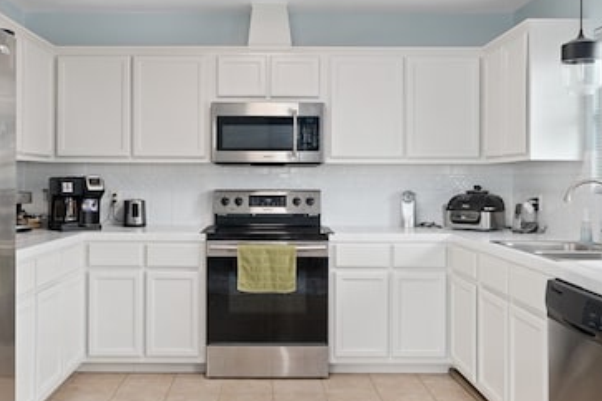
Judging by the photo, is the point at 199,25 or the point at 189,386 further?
the point at 199,25

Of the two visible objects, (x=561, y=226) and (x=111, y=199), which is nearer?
(x=561, y=226)

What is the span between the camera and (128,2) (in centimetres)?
442

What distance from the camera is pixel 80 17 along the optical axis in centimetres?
469

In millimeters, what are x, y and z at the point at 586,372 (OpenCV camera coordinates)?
(1006, 604, 2371)

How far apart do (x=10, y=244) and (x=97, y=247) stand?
6.38ft

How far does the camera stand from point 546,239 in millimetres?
3833

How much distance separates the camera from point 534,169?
4.34 meters

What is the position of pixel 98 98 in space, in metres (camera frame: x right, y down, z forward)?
(-1.39, -0.70, 4.39)

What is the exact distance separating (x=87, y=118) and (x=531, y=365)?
3.15 meters

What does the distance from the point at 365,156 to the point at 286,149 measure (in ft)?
1.83

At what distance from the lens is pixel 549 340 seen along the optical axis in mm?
2684

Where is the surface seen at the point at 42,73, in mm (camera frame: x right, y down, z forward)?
(-1683, -826, 4130)

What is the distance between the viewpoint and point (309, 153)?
4.42 metres

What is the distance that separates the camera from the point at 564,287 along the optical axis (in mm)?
2521

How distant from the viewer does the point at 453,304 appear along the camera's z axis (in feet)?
13.5

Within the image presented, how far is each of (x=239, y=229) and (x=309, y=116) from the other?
35.8 inches

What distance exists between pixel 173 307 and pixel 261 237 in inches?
28.0

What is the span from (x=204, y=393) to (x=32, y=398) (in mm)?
1002

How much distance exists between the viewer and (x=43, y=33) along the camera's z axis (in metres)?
4.68
